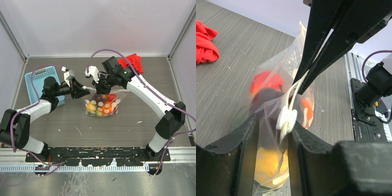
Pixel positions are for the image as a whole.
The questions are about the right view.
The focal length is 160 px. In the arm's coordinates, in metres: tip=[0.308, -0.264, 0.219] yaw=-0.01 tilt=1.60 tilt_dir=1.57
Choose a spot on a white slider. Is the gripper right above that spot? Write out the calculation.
White slider: at (286, 118)
Spot straight below the gripper: (245, 176)
Offset right in the image ≈ 0.005 m
Offset up in the image ≈ -0.019 m, after correcting for the viewing angle (in raw pixels, the point is above the landing spot)
Image right, in the arm's axes = (cos(yaw), sin(yaw)) = (cos(-0.01), sin(-0.01)) = (1.000, -0.010)
Image up, in the arm's axes = (-sin(yaw), cos(yaw)) = (0.010, 1.000)
Move = offset right × image right + offset up × image up = 0.005 × (1.000, -0.010) + (-0.019) × (0.010, 1.000) = (0.005, -0.019) m
Target = tip + move = (0.308, -0.264) + (0.005, -0.019) = (0.313, -0.283) m
Length of the move = √(0.005² + (-0.019)²) = 0.01965 m
Lined up (within 0.02 m)? 0.01965 < 0.02, so yes
